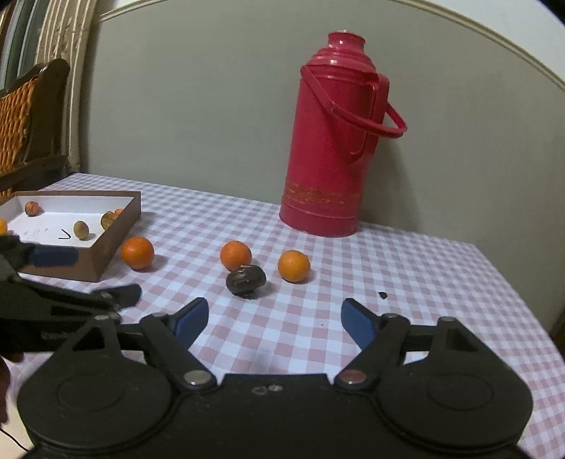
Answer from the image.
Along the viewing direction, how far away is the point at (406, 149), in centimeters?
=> approx. 48.9 cm
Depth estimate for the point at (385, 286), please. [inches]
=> approx. 12.7 in
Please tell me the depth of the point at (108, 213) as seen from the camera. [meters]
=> approx. 0.350 m
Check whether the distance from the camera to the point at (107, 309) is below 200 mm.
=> yep
